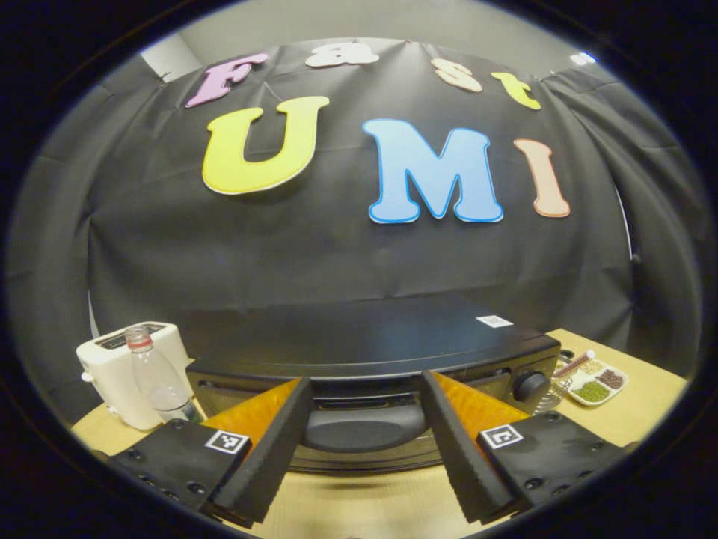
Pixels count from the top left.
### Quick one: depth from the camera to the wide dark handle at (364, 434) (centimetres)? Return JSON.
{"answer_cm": 11.1}

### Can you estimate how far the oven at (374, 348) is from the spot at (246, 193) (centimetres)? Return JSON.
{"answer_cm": 48.4}

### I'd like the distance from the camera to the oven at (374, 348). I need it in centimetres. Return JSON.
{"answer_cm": 20.5}

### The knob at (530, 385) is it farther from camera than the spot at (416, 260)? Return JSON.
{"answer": false}

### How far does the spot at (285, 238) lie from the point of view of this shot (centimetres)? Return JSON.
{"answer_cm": 50.7}

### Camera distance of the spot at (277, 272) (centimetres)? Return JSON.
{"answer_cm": 51.1}

